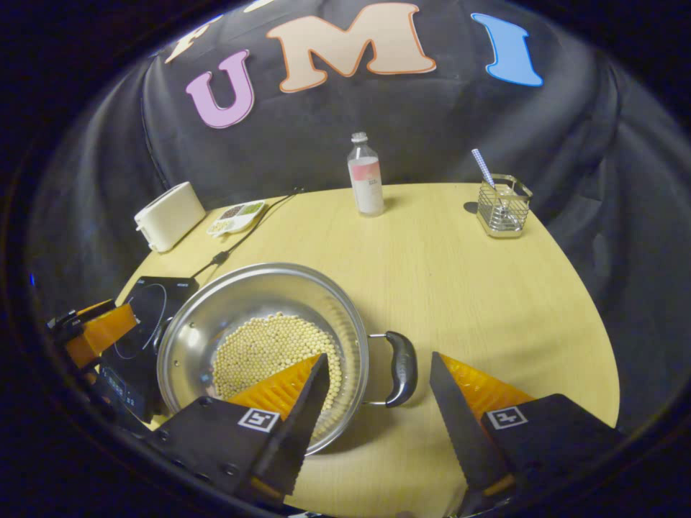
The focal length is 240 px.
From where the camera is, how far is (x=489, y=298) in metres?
0.27

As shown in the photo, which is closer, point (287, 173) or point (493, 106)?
point (493, 106)

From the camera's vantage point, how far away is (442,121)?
43.6cm

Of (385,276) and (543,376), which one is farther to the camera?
(385,276)

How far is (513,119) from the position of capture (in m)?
0.36

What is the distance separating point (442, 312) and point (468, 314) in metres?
0.04

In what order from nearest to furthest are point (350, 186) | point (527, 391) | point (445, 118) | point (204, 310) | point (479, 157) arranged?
1. point (527, 391)
2. point (204, 310)
3. point (479, 157)
4. point (445, 118)
5. point (350, 186)

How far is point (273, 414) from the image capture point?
0.07m

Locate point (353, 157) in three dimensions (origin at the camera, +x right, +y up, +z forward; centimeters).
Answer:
(0.9, 22.1, 40.9)

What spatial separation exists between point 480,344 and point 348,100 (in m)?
0.62

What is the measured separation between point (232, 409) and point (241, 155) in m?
0.74

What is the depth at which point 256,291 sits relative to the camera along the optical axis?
1.003ft

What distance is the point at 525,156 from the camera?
0.43m

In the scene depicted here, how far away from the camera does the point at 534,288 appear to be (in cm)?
25.6

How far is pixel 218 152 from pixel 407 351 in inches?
31.33

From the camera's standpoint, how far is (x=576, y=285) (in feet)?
0.75

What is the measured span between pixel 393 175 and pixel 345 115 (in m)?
0.23

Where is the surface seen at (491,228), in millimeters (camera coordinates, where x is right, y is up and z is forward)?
(257, 64, 349)

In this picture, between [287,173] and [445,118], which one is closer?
[445,118]

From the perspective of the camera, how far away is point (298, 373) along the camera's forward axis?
118 millimetres

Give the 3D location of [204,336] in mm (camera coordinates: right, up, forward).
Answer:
(-216, -126, 281)

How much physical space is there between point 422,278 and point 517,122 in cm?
53.4

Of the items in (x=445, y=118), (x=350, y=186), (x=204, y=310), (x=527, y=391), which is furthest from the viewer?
(x=350, y=186)
